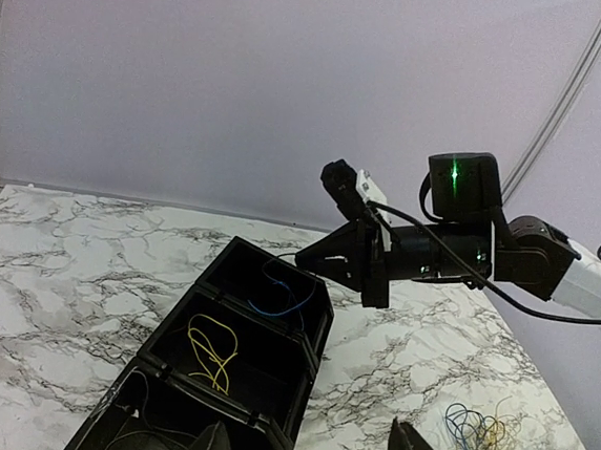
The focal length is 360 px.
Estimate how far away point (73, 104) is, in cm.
46.6
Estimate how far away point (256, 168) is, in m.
0.657
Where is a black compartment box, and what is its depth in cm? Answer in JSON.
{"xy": [234, 276], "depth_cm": 51.3}
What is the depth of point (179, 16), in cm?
43.4
